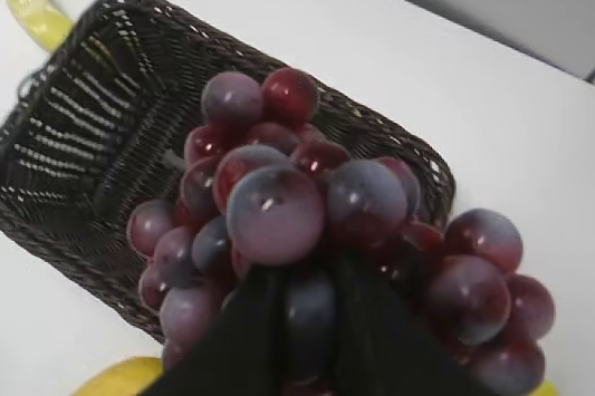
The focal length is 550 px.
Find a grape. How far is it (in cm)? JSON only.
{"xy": [293, 198], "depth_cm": 10.5}
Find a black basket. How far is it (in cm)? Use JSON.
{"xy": [80, 153], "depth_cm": 46.5}
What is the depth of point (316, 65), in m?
0.481
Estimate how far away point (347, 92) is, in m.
0.470
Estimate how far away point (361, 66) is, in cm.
47.3
